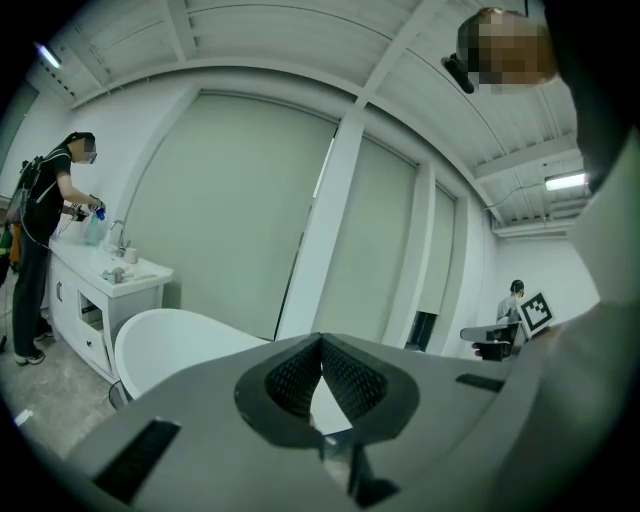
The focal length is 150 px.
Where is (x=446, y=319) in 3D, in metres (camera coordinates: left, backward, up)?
(-1.746, -1.668, -0.892)

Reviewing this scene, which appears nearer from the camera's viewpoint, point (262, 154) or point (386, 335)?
point (262, 154)

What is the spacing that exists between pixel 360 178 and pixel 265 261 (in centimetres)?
117.1

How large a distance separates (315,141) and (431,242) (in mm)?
1813

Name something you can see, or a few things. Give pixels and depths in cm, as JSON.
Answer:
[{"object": "blinds", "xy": [240, 209], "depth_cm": 106.4}]

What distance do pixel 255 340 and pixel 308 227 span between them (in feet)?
2.889

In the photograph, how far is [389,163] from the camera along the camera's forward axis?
1.490 m

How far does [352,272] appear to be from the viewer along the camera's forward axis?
4.356 feet

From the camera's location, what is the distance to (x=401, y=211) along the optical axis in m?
1.516

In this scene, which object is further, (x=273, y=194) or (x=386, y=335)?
(x=386, y=335)

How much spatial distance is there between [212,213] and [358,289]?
1385mm

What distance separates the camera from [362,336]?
53.65 inches

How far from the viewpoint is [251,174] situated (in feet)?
3.542

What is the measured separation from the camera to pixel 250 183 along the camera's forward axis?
3.544 ft

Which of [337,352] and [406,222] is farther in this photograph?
[406,222]

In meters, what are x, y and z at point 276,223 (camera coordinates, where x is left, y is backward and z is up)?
(0.353, -1.146, 0.255)

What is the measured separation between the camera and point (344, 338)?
0.311 feet

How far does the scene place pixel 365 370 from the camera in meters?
0.062
